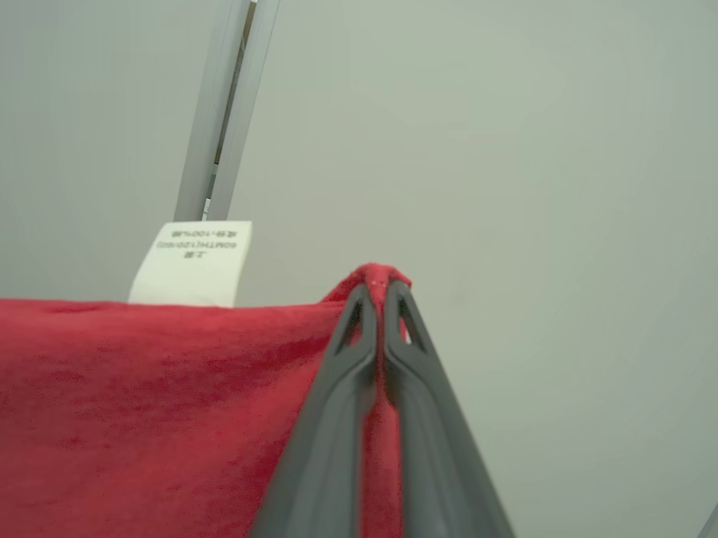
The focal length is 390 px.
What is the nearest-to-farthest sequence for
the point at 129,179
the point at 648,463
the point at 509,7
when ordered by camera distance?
the point at 509,7, the point at 129,179, the point at 648,463

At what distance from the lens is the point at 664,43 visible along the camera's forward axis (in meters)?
0.55

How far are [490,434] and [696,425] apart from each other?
0.38 m

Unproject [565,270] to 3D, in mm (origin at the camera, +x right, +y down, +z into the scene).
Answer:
(329, 2, 622)

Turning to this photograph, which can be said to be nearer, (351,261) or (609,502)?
(351,261)

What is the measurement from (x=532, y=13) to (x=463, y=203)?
286mm

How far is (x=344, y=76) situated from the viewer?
0.57 metres

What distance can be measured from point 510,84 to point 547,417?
0.55 m

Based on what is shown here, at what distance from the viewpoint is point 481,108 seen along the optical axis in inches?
22.60

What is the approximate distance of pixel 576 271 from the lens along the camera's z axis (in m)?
0.62

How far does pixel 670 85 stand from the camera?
0.56m

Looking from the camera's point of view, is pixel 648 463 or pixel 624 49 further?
pixel 648 463

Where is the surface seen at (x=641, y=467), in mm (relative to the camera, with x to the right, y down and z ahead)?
(513, 360, 695)

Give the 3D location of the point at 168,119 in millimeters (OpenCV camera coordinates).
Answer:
(-284, -224, 587)

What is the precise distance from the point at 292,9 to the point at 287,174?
0.23 meters

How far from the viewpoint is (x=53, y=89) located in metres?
0.58

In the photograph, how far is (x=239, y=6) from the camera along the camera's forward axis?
0.56m

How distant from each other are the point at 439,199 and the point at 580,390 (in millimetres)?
408

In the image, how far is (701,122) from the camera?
568mm

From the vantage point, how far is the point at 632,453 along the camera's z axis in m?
0.69

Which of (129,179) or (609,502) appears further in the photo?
(609,502)

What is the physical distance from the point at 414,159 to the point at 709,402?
67.7 centimetres

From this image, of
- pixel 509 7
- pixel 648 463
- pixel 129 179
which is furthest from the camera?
pixel 648 463
